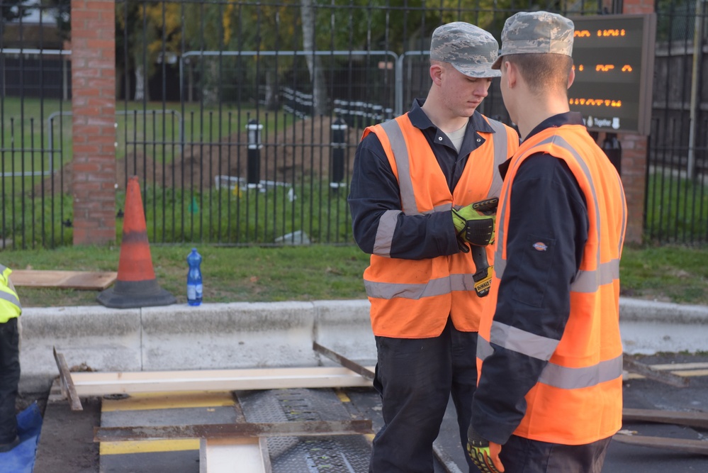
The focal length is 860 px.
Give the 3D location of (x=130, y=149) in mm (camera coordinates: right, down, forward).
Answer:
(-5381, -2078, 20547)

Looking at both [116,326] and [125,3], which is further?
[125,3]

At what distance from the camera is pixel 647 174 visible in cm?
989

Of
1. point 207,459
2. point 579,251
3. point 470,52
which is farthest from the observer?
point 207,459

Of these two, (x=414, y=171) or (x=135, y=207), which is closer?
(x=414, y=171)

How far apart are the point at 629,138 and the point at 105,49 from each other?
590 centimetres

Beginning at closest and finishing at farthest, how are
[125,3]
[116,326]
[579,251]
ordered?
[579,251] → [116,326] → [125,3]

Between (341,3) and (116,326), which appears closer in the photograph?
(116,326)

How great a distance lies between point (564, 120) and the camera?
2689 millimetres

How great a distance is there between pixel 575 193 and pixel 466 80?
112 cm

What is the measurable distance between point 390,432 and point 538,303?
1.34m

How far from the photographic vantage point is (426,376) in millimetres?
3562

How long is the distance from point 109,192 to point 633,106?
17.7ft

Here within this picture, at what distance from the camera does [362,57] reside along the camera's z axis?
1797 centimetres

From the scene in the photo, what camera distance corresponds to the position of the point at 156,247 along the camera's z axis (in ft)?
30.0

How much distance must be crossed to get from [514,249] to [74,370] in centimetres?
446

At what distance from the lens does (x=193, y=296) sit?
6.59 metres

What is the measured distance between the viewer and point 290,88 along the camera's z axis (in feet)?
73.2

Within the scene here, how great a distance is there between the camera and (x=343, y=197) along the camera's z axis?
1300 centimetres

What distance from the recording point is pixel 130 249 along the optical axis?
6.74 m

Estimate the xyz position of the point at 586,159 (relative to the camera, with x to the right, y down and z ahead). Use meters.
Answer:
(0.71, -0.24, 2.60)

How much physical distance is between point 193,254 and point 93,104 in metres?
3.14

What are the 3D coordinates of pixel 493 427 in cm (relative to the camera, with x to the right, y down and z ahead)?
(42, 57, 257)
